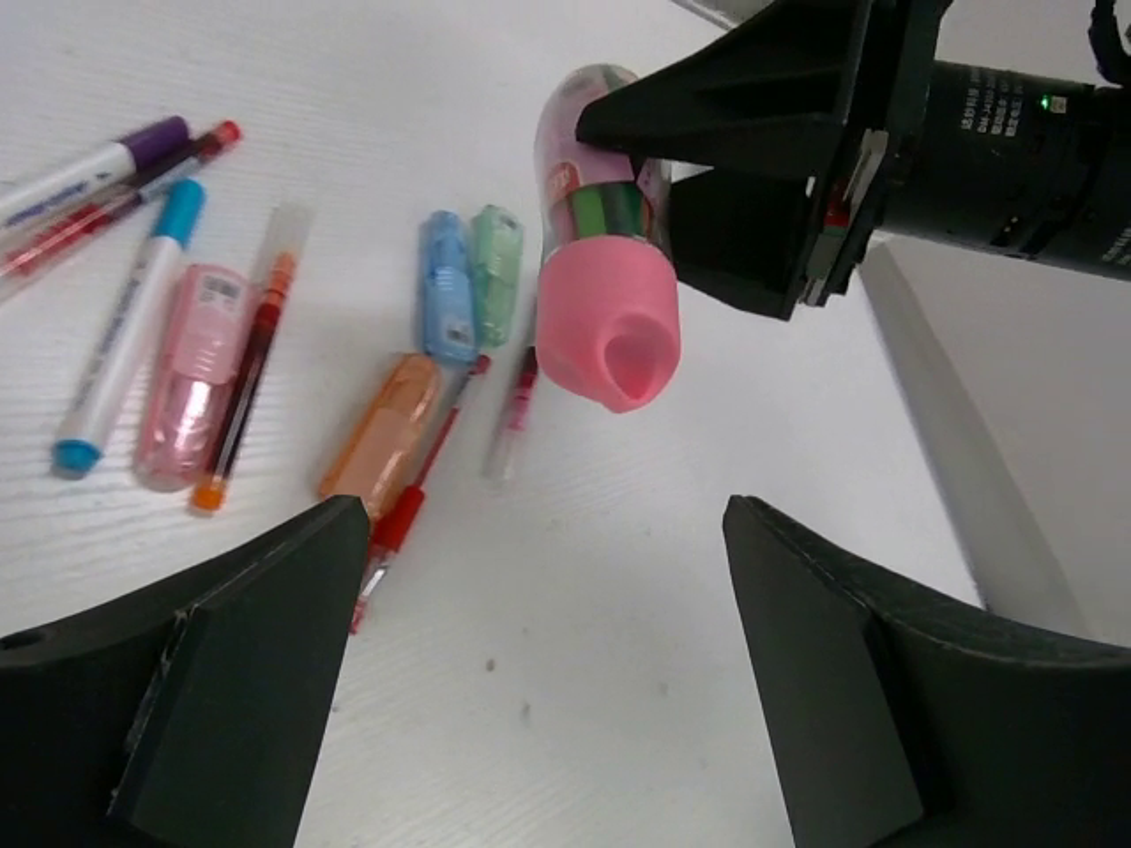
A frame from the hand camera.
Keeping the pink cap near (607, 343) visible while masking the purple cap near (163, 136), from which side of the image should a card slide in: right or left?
Left

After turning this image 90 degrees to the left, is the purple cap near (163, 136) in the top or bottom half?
Bottom

